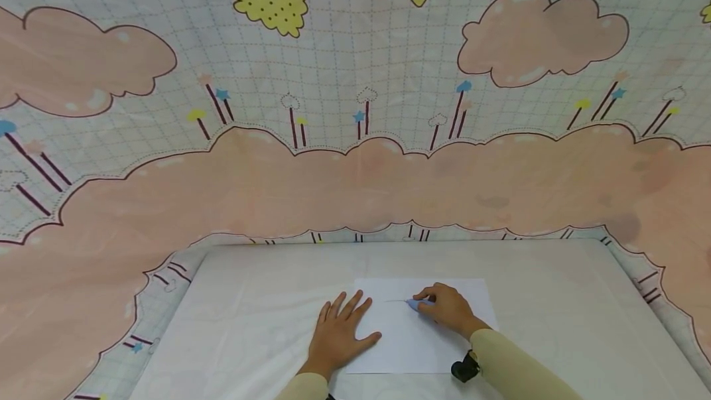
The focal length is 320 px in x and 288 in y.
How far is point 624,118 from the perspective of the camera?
488 mm

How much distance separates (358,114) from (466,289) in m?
0.485

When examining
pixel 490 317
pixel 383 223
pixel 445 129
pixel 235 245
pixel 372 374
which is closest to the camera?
pixel 445 129

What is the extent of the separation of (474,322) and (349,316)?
0.814 feet

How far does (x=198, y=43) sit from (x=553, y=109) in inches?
20.79

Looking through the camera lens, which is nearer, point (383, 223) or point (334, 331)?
point (334, 331)

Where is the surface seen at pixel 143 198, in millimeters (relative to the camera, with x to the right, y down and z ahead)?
(-351, -3, 575)

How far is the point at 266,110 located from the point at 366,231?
1.300ft

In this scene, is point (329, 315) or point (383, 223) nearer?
point (329, 315)

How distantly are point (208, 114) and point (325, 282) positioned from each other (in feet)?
1.468

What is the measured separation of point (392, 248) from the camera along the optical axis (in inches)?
31.39

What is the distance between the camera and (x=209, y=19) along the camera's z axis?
0.405 metres

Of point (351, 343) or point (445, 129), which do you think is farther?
point (351, 343)

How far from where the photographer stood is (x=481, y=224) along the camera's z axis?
0.737 metres

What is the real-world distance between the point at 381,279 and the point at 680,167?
24.88 inches

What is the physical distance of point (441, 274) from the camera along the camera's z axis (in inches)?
28.78

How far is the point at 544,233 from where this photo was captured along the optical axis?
75.0 cm

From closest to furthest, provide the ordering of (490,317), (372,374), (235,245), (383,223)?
1. (372,374)
2. (490,317)
3. (383,223)
4. (235,245)

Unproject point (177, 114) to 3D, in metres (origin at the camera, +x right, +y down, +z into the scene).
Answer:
(-0.248, -0.134, 0.475)

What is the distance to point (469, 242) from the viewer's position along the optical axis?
2.575 ft

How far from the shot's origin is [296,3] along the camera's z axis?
377 millimetres

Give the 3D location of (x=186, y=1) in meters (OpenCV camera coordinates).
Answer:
(-0.192, -0.252, 0.383)

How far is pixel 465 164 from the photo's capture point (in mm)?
582
